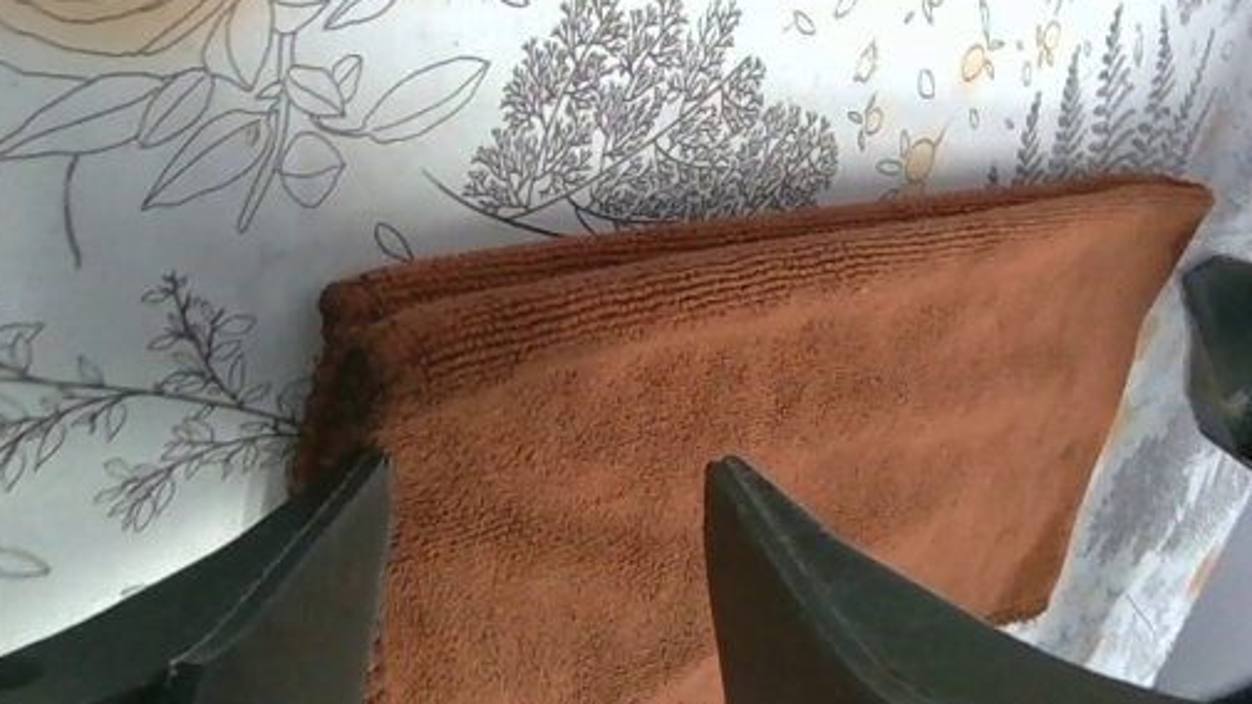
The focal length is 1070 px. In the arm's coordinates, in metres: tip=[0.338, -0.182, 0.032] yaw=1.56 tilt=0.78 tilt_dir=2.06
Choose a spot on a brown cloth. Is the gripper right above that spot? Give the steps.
Brown cloth: at (883, 348)
Where the gripper would land: (489, 435)
Gap right in the picture ≈ 0.102 m
Gap up in the picture ≈ -0.024 m (measured in the arm's xy plane; from this camera angle, the point appears above the landing spot)
Picture right, in the arm's axes = (cos(yaw), sin(yaw)) = (cos(1.56), sin(1.56)) = (0.011, 1.000)
Picture up, in the arm's axes = (-sin(yaw), cos(yaw)) = (-1.000, 0.011)
Move = gap right * picture right + gap up * picture up = 0.102 * (0.011, 1.000) + (-0.024) * (-1.000, 0.011) = (0.025, 0.102) m
Target = tip + move = (0.338, -0.182) + (0.025, 0.102) = (0.363, -0.080) m
Distance to move = sqrt(0.025^2 + 0.102^2) = 0.105 m
Lined up (within 0.02 m)? 0.105 >= 0.02, so no
